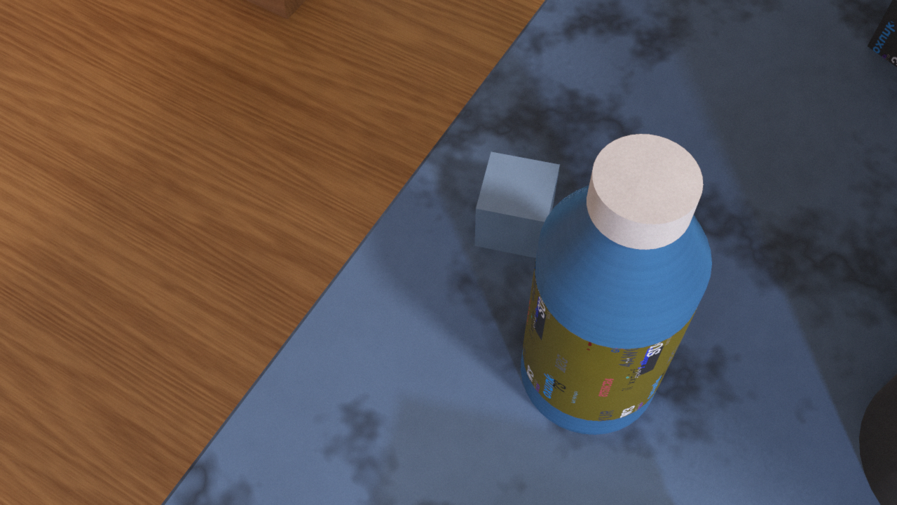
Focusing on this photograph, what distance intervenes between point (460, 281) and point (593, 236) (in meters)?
0.128

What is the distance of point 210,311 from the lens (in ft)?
3.893

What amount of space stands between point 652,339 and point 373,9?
1260 millimetres

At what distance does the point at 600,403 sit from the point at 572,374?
0.072ft

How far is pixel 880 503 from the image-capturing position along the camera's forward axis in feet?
1.098

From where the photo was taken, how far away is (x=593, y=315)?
27.2 centimetres

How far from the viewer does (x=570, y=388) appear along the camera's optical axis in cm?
31.8

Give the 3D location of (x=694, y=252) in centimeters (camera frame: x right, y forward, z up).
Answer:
(7.2, 26.8, 0.0)

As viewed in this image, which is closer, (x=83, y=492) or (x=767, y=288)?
(x=767, y=288)

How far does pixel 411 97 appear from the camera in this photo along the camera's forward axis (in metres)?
1.365

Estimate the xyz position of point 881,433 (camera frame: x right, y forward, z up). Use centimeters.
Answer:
(15.4, 32.7, -6.4)

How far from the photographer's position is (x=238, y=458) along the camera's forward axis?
1.135 feet

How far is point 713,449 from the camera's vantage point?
346 millimetres

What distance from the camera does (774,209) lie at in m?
0.401

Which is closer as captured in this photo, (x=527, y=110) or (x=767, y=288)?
(x=767, y=288)

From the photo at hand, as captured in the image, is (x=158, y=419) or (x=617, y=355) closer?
(x=617, y=355)

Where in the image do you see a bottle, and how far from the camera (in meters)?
(615, 286), 0.264 meters

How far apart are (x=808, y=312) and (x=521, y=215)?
12.5 centimetres
